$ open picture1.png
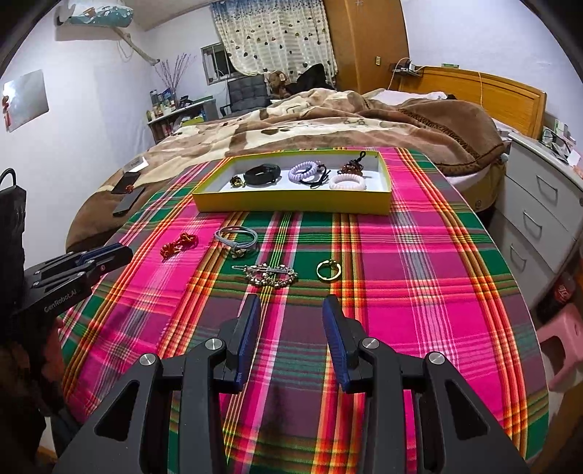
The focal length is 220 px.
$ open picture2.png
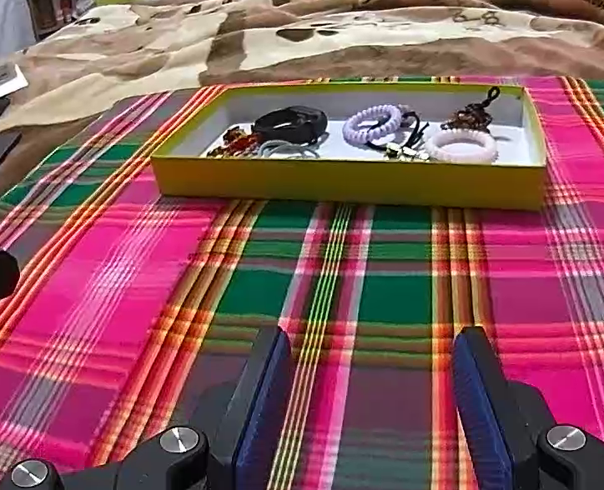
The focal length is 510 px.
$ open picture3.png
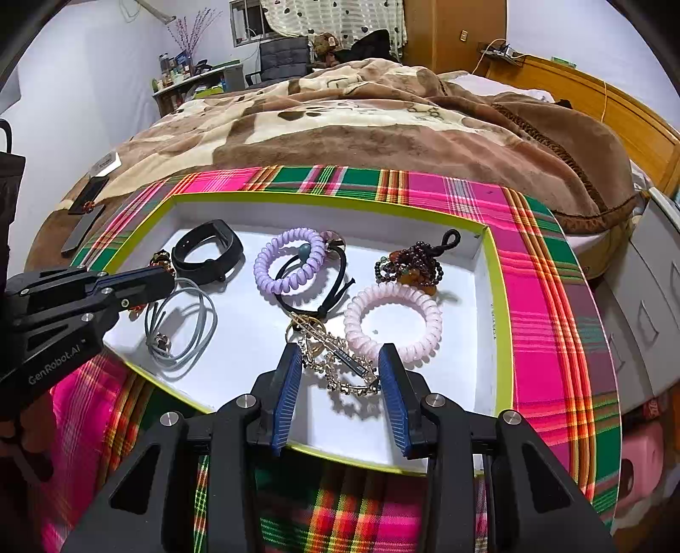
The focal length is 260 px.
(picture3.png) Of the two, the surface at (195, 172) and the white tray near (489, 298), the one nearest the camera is the white tray near (489, 298).
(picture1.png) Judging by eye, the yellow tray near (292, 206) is 283 mm from the camera.
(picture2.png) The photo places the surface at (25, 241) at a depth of 358 mm.
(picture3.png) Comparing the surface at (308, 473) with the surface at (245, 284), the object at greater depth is the surface at (245, 284).
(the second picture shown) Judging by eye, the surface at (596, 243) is 267 mm from the camera.
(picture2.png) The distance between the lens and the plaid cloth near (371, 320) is 250 mm.
